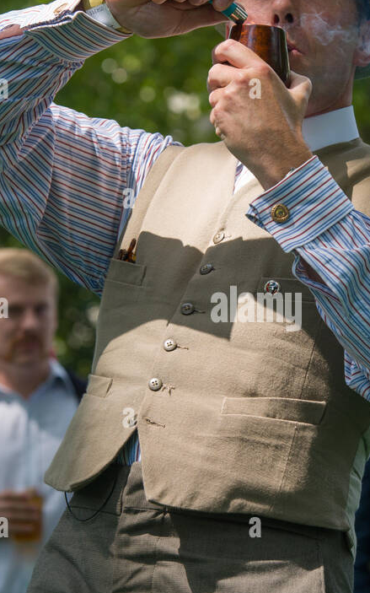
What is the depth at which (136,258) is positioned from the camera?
101 inches

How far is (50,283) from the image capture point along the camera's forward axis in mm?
4858

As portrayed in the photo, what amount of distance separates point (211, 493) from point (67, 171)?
0.82 metres

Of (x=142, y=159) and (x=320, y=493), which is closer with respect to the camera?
(x=320, y=493)

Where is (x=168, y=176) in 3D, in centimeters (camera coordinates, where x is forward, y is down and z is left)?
(266, -24, 3)

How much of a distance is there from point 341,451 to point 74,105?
23.5ft

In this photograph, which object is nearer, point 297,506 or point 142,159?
point 297,506

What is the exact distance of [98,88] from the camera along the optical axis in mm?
9926

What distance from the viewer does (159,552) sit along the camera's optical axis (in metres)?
2.31

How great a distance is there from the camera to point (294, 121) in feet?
7.54

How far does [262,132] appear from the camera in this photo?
224 centimetres

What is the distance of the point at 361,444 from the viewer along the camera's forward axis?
246 centimetres

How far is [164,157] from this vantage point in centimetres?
273

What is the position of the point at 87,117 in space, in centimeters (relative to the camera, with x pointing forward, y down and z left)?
(288, -38, 21)

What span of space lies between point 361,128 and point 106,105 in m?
1.95

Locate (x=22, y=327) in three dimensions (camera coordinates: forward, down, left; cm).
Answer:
(477, 11, 57)

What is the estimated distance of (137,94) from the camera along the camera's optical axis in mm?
10288

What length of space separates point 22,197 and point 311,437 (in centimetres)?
79

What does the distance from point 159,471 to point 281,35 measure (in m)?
0.80

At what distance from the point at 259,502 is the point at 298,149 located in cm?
60

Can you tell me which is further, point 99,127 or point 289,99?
point 99,127
